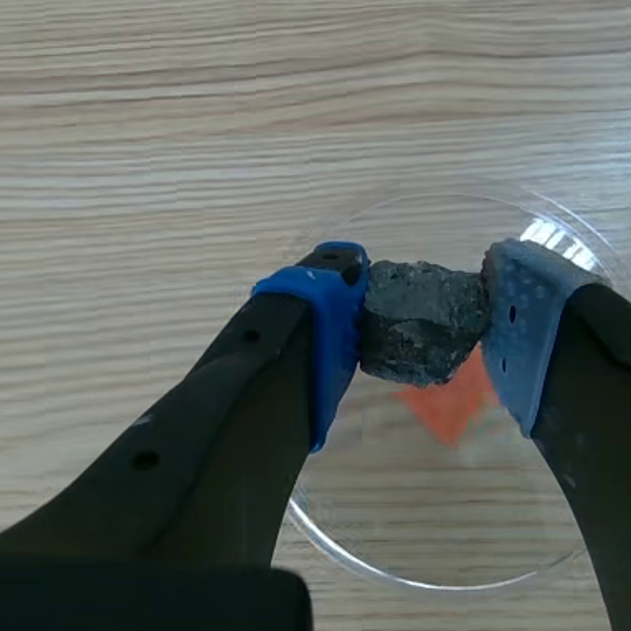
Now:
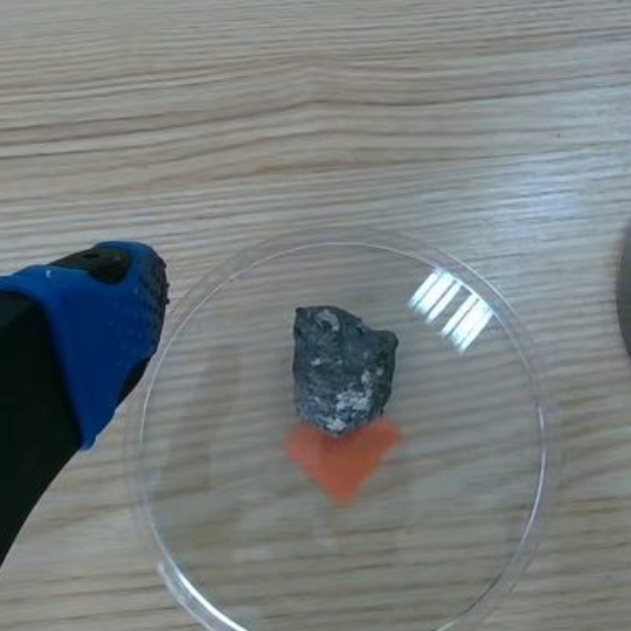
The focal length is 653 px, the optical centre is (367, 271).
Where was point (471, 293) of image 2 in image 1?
[576, 243]
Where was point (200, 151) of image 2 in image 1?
[315, 97]
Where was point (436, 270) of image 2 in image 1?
[539, 219]
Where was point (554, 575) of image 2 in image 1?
out of view
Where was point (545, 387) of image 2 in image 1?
out of view
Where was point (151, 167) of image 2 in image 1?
[267, 112]
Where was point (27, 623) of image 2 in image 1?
hidden
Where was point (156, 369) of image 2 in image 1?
hidden
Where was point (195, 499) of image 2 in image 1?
hidden
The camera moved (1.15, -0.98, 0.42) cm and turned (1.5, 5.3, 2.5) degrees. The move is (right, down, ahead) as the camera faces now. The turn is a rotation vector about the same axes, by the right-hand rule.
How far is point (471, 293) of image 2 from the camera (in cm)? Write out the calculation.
In image 1: (576, 243)
Lens distortion: small
Without the rotation = (576, 243) rotated by (-1.5, -5.3, -2.5) degrees = (510, 253)
Parallax in y = 253 − 293 = -40 px
Pixels from centre = 253 − 271 = -18 px
Depth = (focal length × move down − pixels from centre × move ahead) ÷ parallax = (653 × (-0.98) − (-18) × 0.42) ÷ (-40) = (-639.94 − (-7.56)) ÷ (-40) = -632.38 ÷ (-40) = 15.8 cm
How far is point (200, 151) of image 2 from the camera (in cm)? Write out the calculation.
In image 1: (315, 97)
Lens distortion: small
Without the rotation = (315, 97) rotated by (-1.5, -5.3, -2.5) degrees = (247, 117)
Parallax in x = 247 − 200 = 47 px
Pixels from centre = 247 − 367 = -120 px
Depth = (focal length × move right − pixels from centre × move ahead) ÷ parallax = (653 × 1.15 − (-120) × 0.42) ÷ 47 = (750.95 − (-50.4)) ÷ 47 = 801.35 ÷ 47 = 17.1 cm
